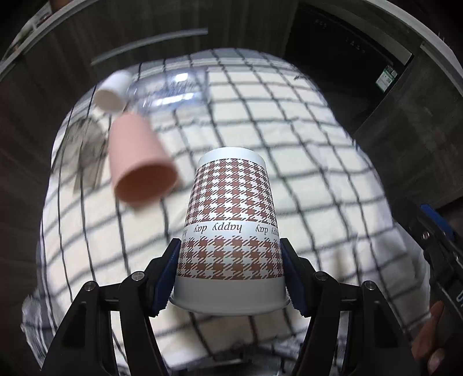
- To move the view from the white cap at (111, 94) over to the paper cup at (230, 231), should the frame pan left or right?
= right
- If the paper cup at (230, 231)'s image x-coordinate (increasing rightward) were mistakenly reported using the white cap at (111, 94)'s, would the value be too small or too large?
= too small
